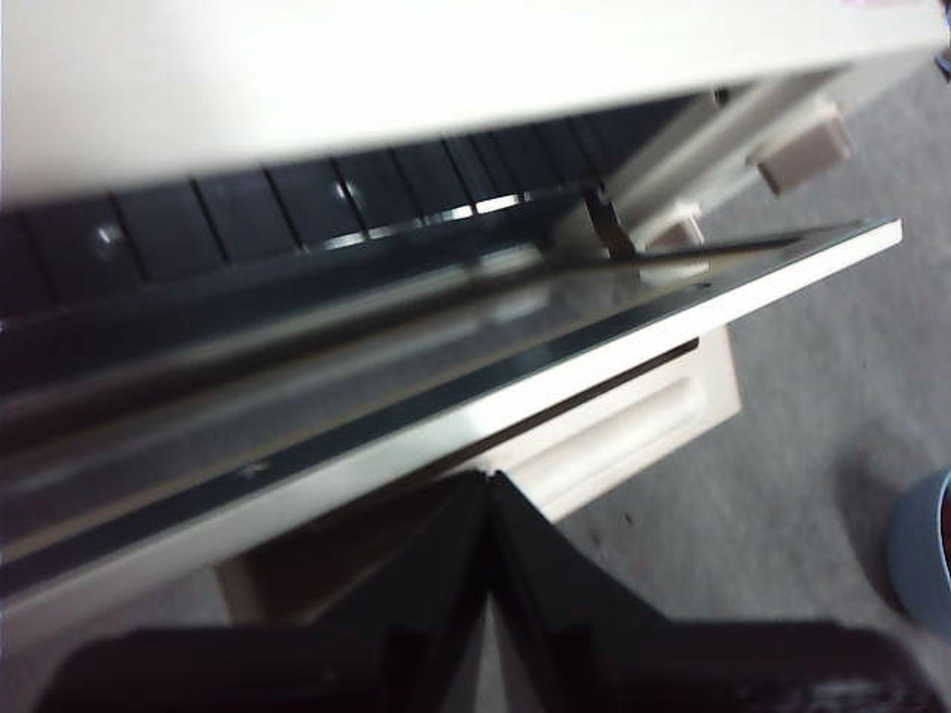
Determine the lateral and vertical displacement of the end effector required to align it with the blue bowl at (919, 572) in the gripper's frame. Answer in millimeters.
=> Move the gripper 254 millimeters right and 188 millimeters down.
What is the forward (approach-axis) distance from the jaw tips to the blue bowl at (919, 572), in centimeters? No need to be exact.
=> The blue bowl at (919, 572) is 22 centimeters ahead.
